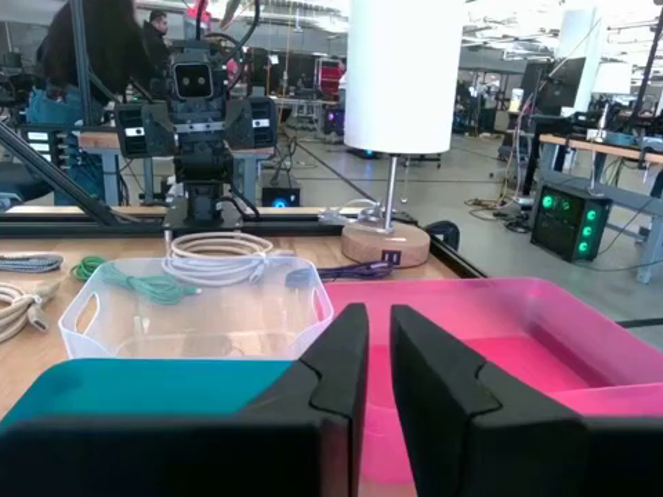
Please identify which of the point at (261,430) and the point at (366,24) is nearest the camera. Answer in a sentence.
For the point at (261,430) versus the point at (366,24), closer to the camera is the point at (261,430).
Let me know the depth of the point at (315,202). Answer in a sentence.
The distance between the lens and the point at (315,202) is 3537mm.
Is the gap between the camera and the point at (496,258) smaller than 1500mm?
no
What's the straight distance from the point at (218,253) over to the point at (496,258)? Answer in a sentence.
The point at (218,253) and the point at (496,258) are 2937mm apart.
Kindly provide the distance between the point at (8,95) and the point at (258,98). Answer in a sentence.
Measured point to point, the point at (8,95) and the point at (258,98) are 1566mm apart.
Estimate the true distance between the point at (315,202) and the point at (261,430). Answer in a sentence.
The 3D distance between the point at (315,202) and the point at (261,430) comes to 3524mm.
